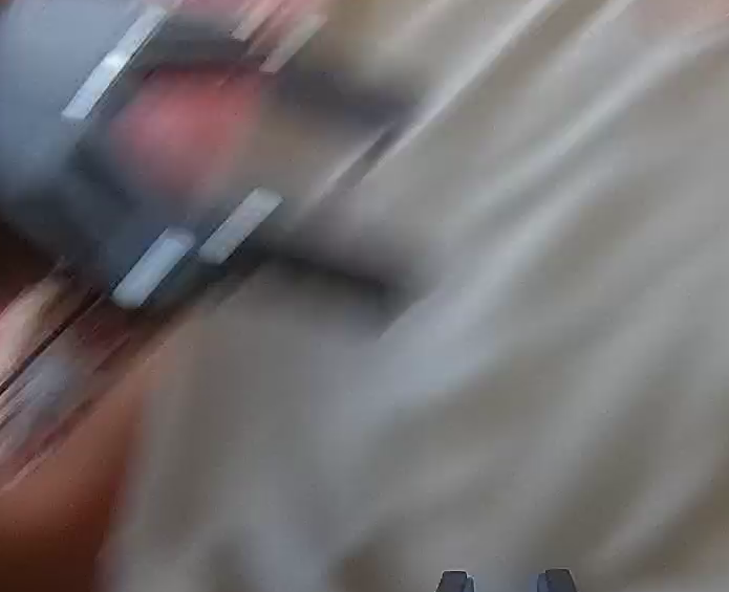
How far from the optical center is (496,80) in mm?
244

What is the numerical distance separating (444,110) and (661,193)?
0.095 m

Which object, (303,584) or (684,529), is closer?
(684,529)

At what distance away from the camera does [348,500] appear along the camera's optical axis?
0.677 feet

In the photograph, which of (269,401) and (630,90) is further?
(269,401)

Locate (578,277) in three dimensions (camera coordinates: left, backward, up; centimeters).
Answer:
(-5.1, -18.5, 0.5)

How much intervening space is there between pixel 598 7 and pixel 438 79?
0.204ft

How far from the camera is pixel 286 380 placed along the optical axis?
247mm

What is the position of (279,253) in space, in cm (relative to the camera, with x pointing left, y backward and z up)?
(2.1, -19.2, 1.1)

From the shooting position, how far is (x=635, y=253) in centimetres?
17.6

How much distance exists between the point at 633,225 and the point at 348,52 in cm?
18.4

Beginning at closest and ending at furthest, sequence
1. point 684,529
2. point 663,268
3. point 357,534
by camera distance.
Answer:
point 684,529 → point 663,268 → point 357,534

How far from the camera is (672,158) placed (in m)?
0.181

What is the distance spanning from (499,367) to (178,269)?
0.080m

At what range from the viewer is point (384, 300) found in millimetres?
210

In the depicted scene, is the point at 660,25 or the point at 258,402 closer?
the point at 660,25

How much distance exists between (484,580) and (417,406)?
2.05 inches

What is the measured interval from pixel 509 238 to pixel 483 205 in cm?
1.8

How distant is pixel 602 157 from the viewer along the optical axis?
19.9 centimetres

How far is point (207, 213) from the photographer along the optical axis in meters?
0.183

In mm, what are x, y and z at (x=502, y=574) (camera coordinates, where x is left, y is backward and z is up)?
(-30, -165, -62)

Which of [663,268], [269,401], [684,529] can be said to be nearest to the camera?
[684,529]

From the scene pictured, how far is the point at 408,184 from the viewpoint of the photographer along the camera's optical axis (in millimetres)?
249
